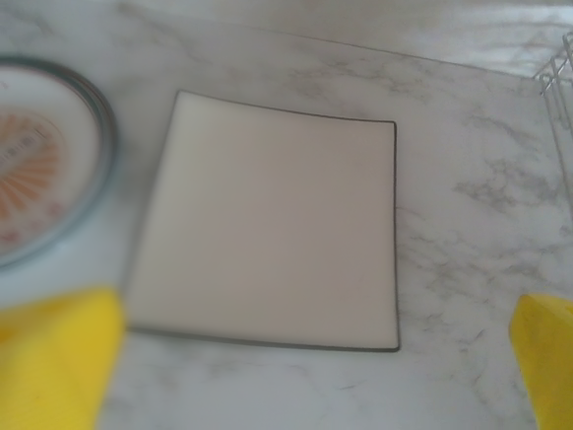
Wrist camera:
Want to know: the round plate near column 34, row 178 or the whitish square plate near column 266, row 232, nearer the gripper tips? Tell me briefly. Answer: closer: the whitish square plate
